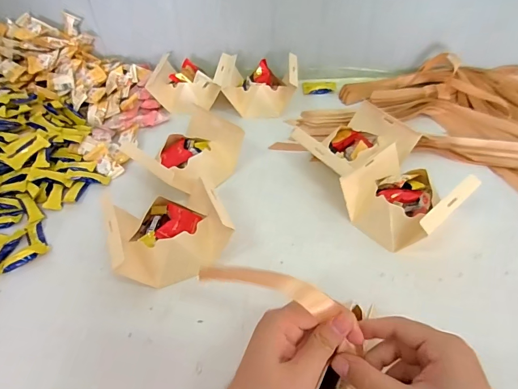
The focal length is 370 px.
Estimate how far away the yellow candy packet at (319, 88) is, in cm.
81.3
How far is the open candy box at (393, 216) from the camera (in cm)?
52.4
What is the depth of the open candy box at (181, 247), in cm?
49.7
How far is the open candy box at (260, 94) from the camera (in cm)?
75.3
